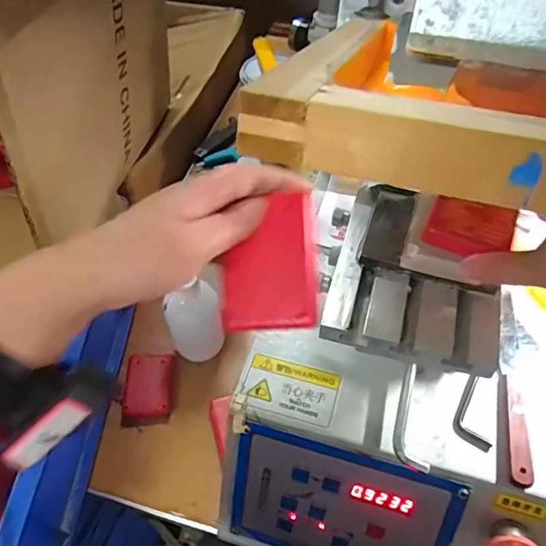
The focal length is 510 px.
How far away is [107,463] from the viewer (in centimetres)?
57.4

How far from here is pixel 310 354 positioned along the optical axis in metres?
0.455

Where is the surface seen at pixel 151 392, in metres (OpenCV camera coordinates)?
(-0.147, 0.145, 0.614)

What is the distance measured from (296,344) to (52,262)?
247mm

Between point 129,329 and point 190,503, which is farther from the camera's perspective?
point 129,329

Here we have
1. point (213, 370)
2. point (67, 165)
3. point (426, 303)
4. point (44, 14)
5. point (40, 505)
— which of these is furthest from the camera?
point (213, 370)

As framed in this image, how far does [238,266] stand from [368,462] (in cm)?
21.8

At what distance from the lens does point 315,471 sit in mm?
427

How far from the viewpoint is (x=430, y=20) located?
8.10 inches

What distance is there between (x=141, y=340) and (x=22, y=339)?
42.7 centimetres

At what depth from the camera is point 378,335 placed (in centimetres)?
35.0

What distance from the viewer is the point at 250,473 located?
44.6cm

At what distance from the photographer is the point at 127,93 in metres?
0.628

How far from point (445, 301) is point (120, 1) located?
0.477 m

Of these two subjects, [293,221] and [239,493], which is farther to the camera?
[239,493]

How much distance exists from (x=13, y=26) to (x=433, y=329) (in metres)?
0.372

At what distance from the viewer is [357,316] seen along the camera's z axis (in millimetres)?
370

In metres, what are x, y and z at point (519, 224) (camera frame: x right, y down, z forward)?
(0.166, -0.032, 0.342)

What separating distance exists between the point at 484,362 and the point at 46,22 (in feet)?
1.387

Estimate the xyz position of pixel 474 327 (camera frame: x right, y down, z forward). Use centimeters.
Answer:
(13.8, 3.7, 34.8)

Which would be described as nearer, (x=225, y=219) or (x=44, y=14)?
(x=225, y=219)

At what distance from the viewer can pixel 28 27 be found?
0.388 m

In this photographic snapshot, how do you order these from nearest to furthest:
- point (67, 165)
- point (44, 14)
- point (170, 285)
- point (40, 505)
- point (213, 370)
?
point (170, 285) → point (44, 14) → point (40, 505) → point (67, 165) → point (213, 370)
